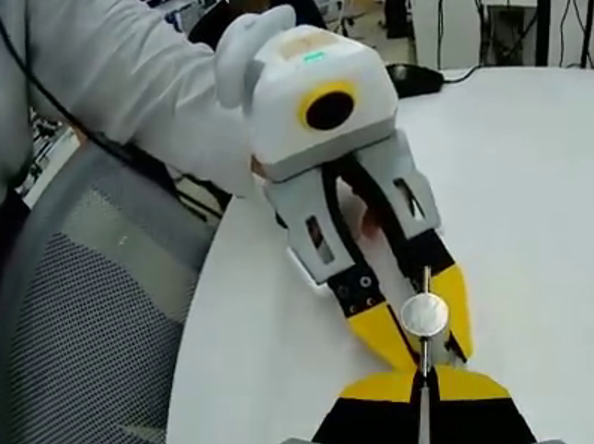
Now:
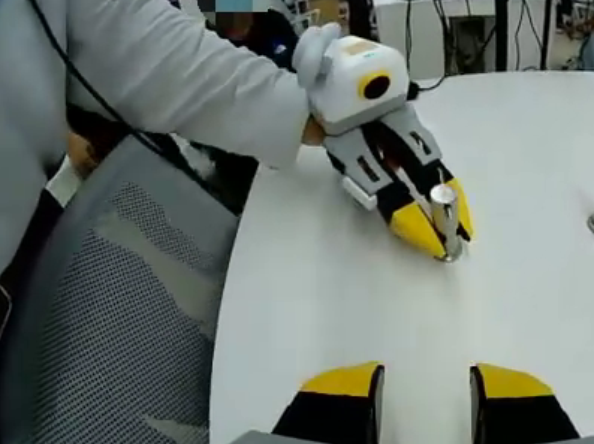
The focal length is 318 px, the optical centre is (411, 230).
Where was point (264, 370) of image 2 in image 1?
[218, 433]
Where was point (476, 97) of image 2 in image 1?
[513, 95]
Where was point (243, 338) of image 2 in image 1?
[199, 389]
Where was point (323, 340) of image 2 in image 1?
[283, 414]
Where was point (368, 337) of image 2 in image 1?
hidden
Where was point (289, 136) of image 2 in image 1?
moved
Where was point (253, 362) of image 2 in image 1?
[208, 421]
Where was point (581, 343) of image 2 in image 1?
out of view
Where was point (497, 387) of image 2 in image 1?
on the gripper
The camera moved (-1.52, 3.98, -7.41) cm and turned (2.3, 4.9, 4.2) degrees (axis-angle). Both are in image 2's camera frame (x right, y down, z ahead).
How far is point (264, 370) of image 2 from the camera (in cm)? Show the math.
In image 1: (218, 433)
Lens distortion: too large to triangulate
Estimated depth ≈ 20.0 cm
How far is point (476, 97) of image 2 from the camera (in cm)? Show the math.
In image 1: (513, 95)
Lens distortion: too large to triangulate
Estimated depth ≈ 45.2 cm
